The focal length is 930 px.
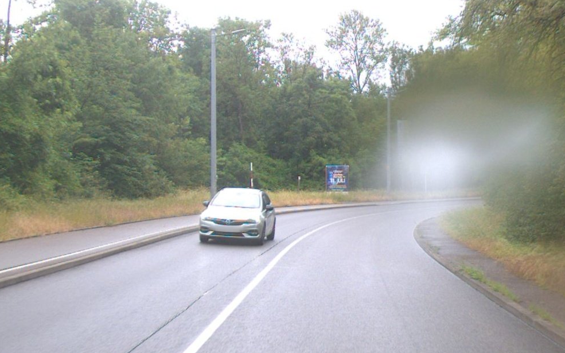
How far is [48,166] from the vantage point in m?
31.5

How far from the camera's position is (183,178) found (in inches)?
2072

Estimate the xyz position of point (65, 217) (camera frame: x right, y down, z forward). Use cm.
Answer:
(-636, 114, 2795)

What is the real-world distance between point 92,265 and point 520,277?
804 cm

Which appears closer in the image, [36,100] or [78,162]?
[36,100]

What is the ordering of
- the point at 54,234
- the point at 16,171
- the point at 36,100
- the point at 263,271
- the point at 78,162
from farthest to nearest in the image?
the point at 78,162, the point at 36,100, the point at 16,171, the point at 54,234, the point at 263,271

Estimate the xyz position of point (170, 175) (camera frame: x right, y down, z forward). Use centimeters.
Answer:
(-607, -1, 5156)

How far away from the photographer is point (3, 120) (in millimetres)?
30182

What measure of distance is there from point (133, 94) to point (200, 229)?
1438 centimetres

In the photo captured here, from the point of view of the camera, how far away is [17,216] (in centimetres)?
2537

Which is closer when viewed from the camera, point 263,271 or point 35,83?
point 263,271

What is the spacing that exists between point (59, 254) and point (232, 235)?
7577 millimetres

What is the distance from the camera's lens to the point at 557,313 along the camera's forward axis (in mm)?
11421

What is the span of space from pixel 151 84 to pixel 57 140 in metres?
14.7

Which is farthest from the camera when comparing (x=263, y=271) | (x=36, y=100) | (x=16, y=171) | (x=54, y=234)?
(x=36, y=100)

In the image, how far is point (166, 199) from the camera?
42528 millimetres

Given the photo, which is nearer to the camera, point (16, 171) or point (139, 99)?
point (16, 171)

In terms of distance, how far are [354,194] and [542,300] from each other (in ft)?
208

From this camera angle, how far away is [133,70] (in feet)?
170

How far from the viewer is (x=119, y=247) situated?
69.2ft

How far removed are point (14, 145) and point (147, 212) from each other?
7.97 metres

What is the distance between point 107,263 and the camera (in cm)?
1830

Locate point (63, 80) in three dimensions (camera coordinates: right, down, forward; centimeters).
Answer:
(-807, -340, 3543)
